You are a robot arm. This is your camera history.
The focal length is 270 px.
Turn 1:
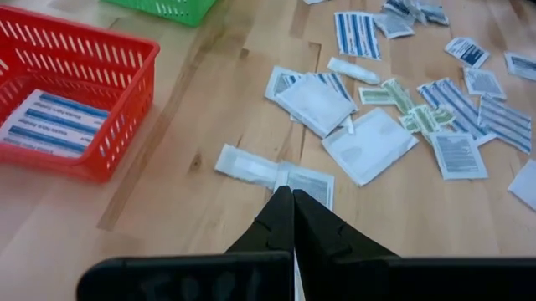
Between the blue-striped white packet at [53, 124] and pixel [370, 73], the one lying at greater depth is pixel [370, 73].
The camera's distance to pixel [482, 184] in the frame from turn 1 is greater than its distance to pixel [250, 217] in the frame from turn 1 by 0.046 meters.
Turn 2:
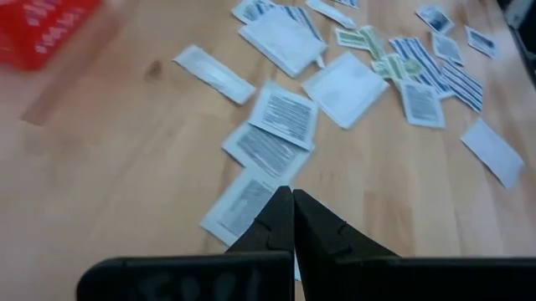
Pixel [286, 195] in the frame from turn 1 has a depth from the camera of 0.098 meters.
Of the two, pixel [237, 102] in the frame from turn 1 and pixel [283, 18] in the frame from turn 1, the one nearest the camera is pixel [237, 102] in the frame from turn 1.
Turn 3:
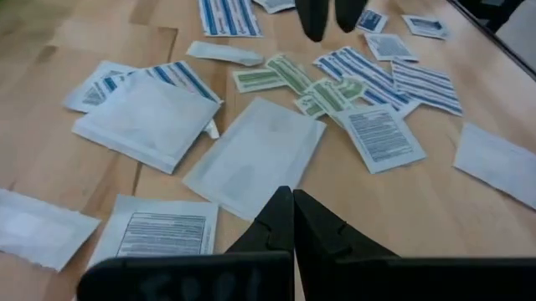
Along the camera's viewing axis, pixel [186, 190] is 0.140 meters out.
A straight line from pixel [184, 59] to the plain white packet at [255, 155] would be 0.106 meters long.
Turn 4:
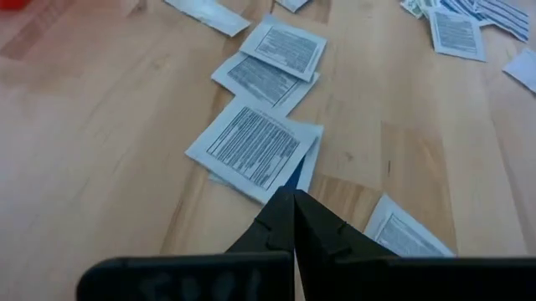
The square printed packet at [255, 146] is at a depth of 0.143 meters.
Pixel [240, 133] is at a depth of 0.145 meters.
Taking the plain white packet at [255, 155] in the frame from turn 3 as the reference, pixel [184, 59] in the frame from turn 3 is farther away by 0.049 meters.
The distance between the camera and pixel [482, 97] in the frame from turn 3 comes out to 0.244 meters.
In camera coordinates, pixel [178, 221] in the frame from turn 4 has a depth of 0.119 meters.
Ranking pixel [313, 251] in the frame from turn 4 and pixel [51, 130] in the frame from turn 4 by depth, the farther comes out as pixel [51, 130] in the frame from turn 4.
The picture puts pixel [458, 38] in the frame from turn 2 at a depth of 0.371 meters.
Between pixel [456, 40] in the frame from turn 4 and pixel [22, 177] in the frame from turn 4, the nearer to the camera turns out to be pixel [22, 177] in the frame from turn 4.
